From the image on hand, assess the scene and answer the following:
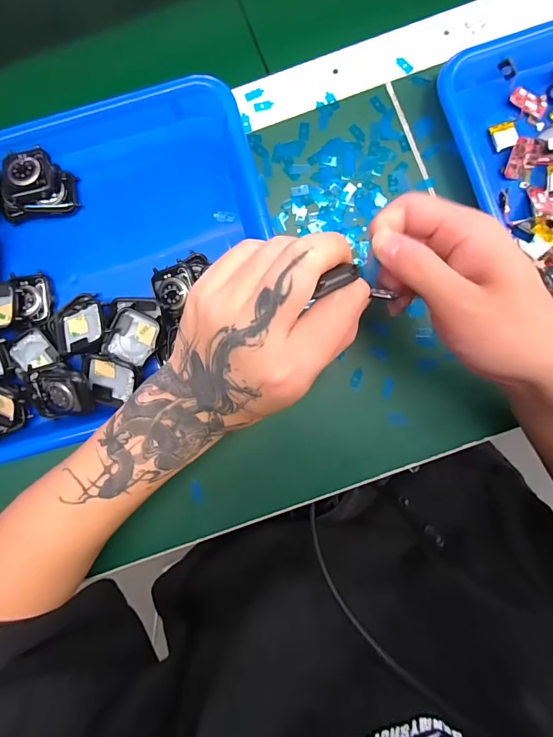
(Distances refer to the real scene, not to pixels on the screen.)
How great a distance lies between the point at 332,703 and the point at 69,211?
387 mm

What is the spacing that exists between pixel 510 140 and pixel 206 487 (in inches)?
14.48

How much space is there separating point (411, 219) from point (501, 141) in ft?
0.534

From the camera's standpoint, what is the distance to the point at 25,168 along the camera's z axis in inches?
9.86

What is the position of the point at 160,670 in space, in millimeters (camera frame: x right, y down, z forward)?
(-89, 219, 305)

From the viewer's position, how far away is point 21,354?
0.283 metres

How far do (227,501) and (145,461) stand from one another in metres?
0.120

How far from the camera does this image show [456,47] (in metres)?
0.285

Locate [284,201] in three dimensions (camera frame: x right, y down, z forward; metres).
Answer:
(0.006, -0.142, 0.294)

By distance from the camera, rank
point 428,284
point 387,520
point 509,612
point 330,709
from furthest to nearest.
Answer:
point 387,520 → point 509,612 → point 330,709 → point 428,284

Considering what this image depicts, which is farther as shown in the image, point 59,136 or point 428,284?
point 59,136

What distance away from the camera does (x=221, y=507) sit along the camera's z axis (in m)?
0.316

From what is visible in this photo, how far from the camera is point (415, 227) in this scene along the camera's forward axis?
0.208 meters

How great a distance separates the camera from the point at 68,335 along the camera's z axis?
281mm

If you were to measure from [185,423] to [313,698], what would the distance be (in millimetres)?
190

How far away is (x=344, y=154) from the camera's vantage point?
0.956 feet

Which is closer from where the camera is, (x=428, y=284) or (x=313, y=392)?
(x=428, y=284)

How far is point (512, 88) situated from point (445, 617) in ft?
1.318

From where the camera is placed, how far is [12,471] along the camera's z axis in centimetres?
31.7

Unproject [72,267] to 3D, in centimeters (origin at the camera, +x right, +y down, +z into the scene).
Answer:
(-17.1, -8.6, 28.7)

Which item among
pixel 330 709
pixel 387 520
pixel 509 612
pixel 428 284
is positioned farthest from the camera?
pixel 387 520

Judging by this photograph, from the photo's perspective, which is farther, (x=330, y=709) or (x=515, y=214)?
(x=515, y=214)

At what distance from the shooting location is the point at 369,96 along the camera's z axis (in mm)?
289
